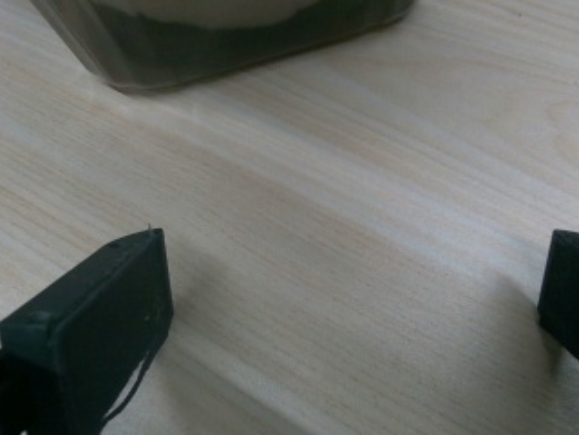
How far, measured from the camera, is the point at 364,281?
0.330 ft

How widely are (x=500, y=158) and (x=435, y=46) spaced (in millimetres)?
51

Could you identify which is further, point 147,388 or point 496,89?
point 496,89

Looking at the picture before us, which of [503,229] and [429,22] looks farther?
[429,22]

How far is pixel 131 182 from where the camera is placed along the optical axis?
12.0 cm

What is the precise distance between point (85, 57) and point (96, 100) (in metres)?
0.019

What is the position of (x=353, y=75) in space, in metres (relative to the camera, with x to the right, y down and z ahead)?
(0.022, -0.049, 0.134)

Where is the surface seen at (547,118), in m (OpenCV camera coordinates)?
(0.083, -0.032, 0.120)

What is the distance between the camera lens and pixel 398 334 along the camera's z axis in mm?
94

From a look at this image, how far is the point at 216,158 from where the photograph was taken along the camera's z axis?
121 mm

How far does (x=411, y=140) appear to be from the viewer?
0.392 ft

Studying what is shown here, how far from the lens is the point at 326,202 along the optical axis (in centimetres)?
11.2

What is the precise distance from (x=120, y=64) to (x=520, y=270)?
0.412ft

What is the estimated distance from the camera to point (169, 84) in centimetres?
12.9

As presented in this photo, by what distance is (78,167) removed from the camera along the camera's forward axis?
0.123m

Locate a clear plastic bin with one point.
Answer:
(236, 46)

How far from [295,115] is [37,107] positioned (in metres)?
0.086
